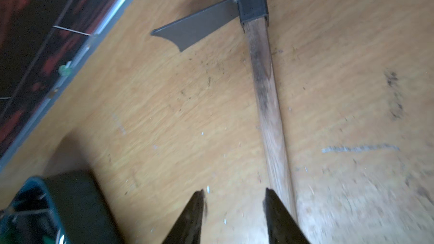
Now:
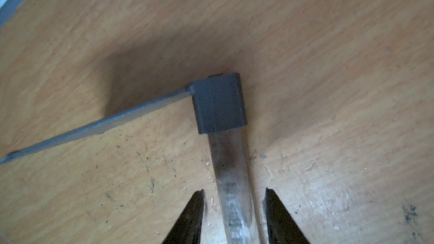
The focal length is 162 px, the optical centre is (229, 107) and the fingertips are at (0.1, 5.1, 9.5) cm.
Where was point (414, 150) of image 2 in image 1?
[391, 30]
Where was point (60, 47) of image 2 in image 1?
[162, 4]
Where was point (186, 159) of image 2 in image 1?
[230, 60]
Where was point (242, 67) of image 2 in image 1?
out of view
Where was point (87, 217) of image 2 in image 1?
[168, 108]
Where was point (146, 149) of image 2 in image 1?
[207, 58]
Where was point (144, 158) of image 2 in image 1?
[205, 64]
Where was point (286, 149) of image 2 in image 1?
[297, 44]
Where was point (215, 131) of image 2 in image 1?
[249, 19]
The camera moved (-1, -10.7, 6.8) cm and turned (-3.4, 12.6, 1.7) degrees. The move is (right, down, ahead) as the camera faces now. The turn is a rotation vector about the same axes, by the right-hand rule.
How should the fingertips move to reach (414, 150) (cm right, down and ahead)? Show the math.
Match in image 1: (391, 30)
Lens distortion: small, but non-square pixels can throw off triangulation
Depth ≈ 10.7 cm
Right of the camera ≈ 12.3 cm
Down from the camera ≈ 2.7 cm
Offset = (right, down, depth) - fingertips = (12.3, 2.7, 10.7) - (0.1, 5.1, 9.5) = (12.2, -2.4, 1.2) cm
Between the fingers? no
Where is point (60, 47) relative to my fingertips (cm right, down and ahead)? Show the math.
Match in image 1: (162, 4)
Lens distortion: small, but non-square pixels can throw off triangulation
Depth ≈ 14.1 cm
Right of the camera ≈ -14.8 cm
Down from the camera ≈ -4.9 cm
Offset = (right, down, depth) - fingertips = (-14.8, -4.9, 14.1) - (0.1, 5.1, 9.5) = (-14.9, -10.0, 4.6) cm
Between the fingers? no
